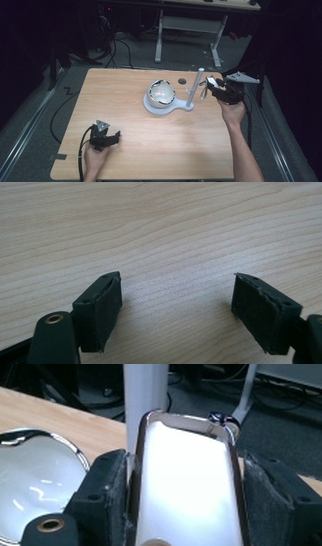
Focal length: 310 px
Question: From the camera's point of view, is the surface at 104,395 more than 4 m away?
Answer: No.

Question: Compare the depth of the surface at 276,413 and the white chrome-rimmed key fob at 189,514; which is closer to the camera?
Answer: The white chrome-rimmed key fob at 189,514.

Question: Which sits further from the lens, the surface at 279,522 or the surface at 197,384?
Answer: The surface at 197,384.

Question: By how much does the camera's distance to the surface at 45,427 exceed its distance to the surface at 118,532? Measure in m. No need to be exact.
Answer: About 0.44 m.

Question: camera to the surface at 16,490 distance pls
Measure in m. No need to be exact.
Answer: About 0.34 m.

